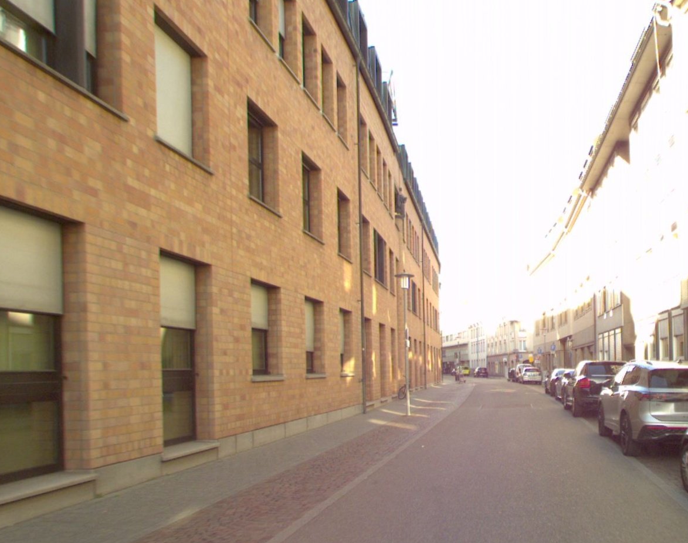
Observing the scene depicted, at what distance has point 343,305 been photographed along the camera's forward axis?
18695 mm

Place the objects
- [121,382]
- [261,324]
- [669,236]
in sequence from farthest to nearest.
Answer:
1. [669,236]
2. [261,324]
3. [121,382]

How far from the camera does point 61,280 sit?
8.47 meters

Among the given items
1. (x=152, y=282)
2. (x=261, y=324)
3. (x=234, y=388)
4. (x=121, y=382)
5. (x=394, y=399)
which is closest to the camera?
(x=121, y=382)

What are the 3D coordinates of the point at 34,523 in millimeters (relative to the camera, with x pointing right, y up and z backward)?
(-3243, -2748, -6819)

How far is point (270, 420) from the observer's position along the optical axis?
12937 mm

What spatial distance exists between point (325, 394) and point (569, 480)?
10407 mm

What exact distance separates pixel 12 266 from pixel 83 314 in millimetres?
978

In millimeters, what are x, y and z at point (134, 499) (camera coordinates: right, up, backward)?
(-2577, -2918, -7770)

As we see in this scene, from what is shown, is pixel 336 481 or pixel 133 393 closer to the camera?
pixel 336 481

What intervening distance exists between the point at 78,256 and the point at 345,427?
863cm

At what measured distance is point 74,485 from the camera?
7.74 metres

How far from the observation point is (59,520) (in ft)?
22.6

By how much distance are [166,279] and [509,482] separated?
667 cm

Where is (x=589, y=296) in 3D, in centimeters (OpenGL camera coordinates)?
(1575, -134, -3422)

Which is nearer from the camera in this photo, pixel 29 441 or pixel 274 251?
pixel 29 441

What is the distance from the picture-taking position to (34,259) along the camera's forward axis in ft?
26.7

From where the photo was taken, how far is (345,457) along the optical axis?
10045mm

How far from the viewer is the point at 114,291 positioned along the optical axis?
887 cm

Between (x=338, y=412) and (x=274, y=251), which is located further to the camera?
(x=338, y=412)

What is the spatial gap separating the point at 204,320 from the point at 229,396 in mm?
1480

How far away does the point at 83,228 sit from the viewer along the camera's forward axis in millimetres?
8523

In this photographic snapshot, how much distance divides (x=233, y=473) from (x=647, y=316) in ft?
54.1
